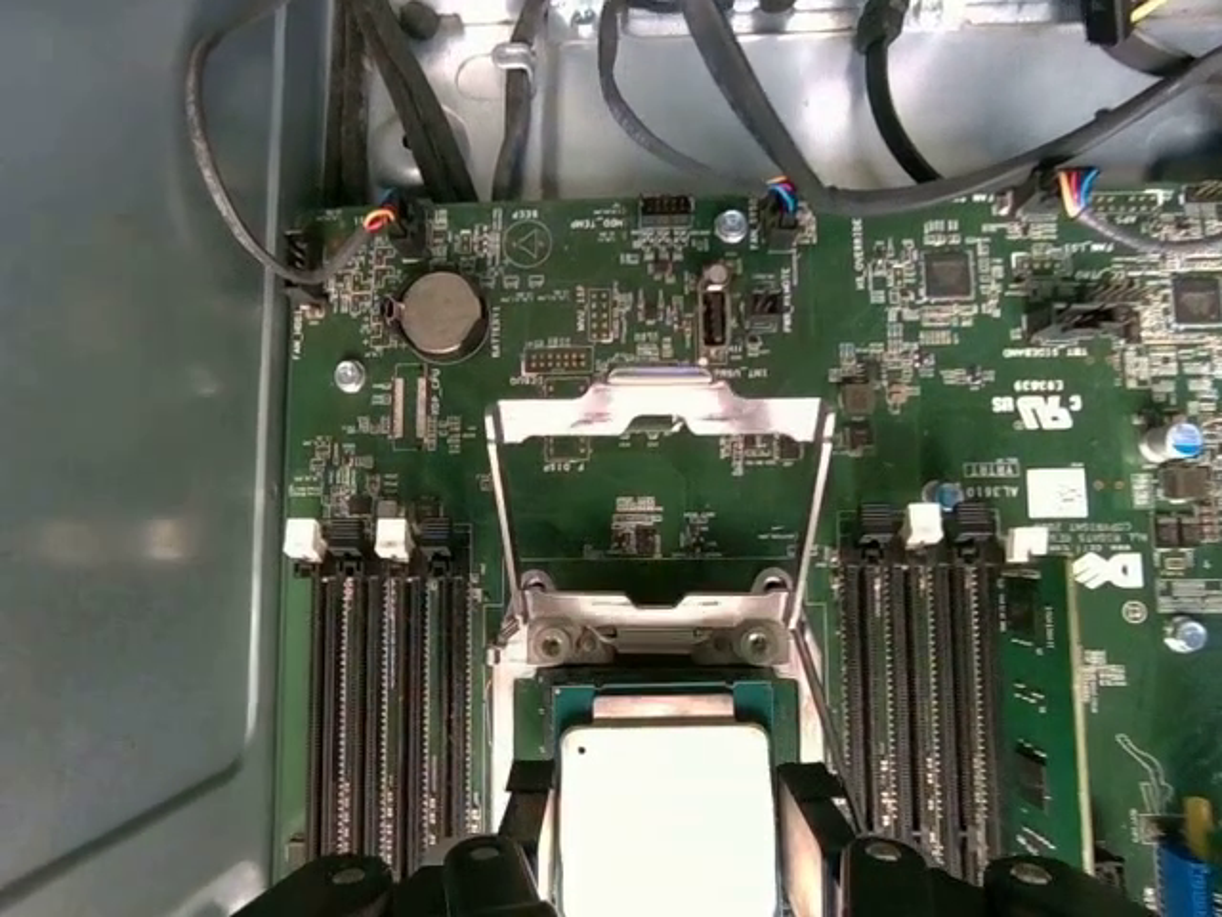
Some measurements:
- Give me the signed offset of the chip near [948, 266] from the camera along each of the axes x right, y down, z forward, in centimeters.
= [8.1, -4.9, 18.1]
